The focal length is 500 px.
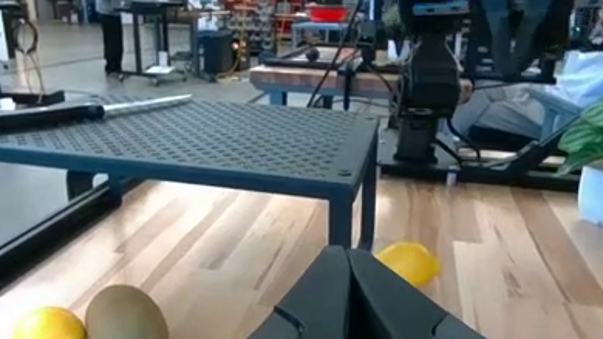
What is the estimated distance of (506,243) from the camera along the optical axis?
60.6 centimetres

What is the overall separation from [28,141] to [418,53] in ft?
1.638

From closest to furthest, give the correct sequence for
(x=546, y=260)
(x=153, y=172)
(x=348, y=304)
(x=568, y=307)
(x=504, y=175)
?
1. (x=348, y=304)
2. (x=153, y=172)
3. (x=568, y=307)
4. (x=546, y=260)
5. (x=504, y=175)

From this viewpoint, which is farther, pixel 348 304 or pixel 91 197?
pixel 91 197

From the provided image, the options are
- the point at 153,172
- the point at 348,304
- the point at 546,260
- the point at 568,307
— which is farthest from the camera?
the point at 546,260

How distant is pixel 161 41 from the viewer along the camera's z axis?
4643 millimetres

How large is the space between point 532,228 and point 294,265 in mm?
333

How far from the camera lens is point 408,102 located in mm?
739

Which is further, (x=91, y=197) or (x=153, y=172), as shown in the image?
(x=91, y=197)

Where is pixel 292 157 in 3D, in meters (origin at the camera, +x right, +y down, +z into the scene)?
(-0.007, -0.010, 0.403)

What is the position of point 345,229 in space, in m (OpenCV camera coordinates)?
(0.031, 0.042, 0.348)

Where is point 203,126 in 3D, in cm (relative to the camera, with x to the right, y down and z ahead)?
(-9.5, -4.2, 48.6)

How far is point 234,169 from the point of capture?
1.208ft

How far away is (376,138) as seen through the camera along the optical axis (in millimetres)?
535

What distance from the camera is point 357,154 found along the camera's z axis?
1.347 feet

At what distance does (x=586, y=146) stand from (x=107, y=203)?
2.101 ft

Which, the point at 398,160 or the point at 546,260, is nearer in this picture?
the point at 546,260

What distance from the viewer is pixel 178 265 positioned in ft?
1.752

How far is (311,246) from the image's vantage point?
0.586 metres

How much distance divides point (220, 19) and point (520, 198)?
4.228 metres

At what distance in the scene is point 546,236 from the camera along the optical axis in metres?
0.634

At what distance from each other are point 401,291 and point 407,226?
583mm

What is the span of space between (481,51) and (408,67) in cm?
29.2
